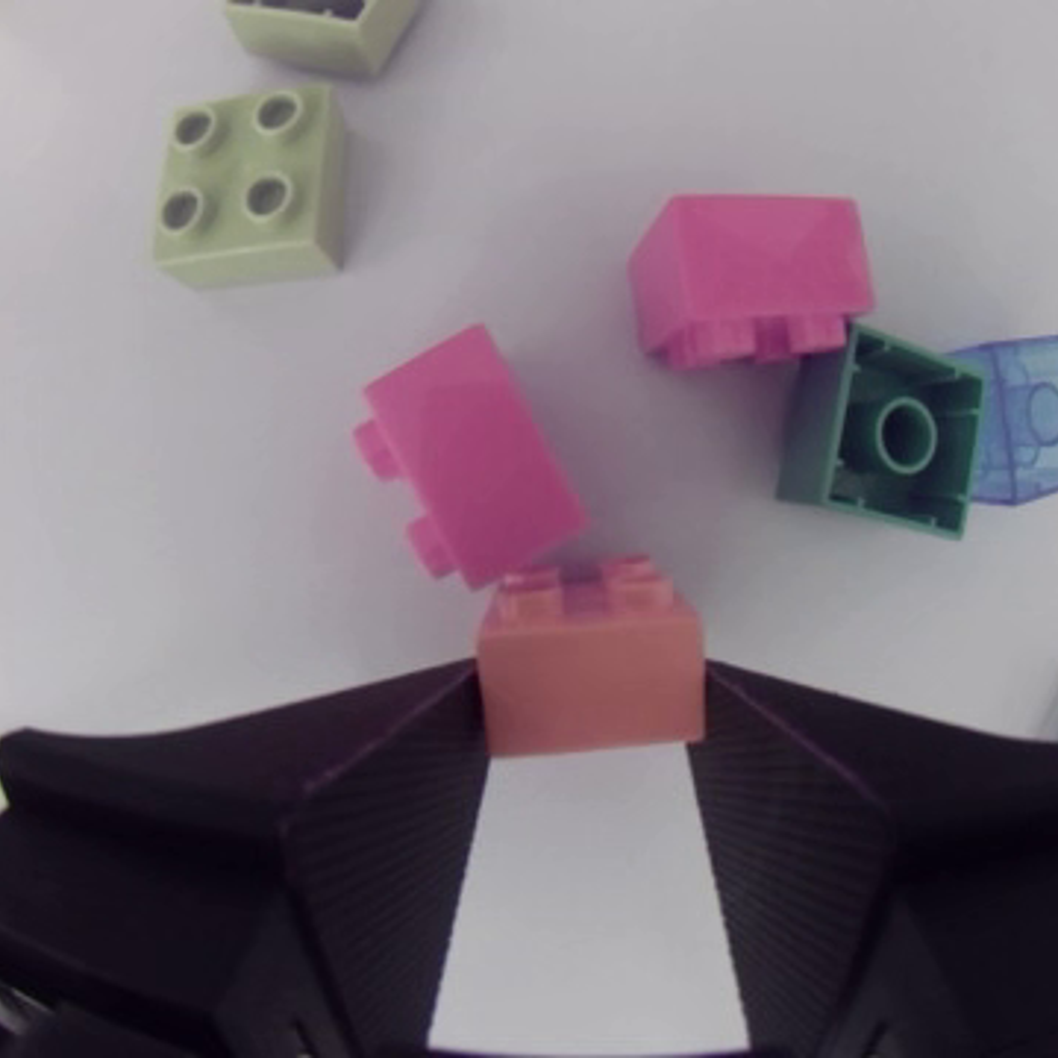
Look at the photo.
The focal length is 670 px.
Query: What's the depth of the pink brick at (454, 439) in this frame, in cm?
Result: about 8.7 cm
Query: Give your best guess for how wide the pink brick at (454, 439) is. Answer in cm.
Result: about 1.8 cm
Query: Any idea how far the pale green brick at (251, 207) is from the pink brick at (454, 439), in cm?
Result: about 5.3 cm
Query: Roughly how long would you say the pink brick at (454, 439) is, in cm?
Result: about 3.1 cm
